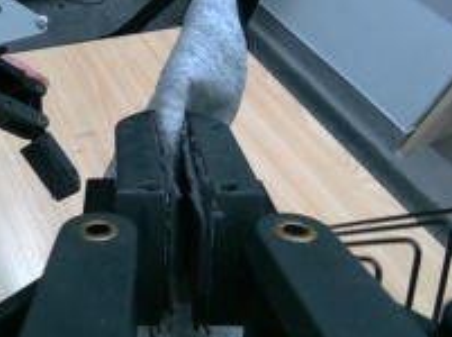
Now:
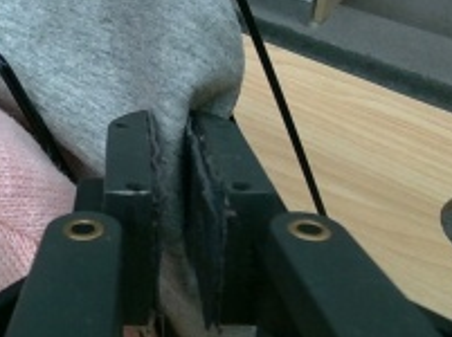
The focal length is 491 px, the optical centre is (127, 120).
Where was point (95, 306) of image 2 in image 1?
on the gripper
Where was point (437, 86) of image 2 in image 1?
out of view
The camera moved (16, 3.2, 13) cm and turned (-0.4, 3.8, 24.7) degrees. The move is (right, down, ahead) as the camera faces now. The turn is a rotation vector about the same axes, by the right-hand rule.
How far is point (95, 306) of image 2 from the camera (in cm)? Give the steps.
In image 1: it moves with the camera, so can't triangulate
Depth by eye ≈ 5.5 cm
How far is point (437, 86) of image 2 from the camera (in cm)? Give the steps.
In image 1: out of view, so can't triangulate
Depth by eye ≈ 119.3 cm
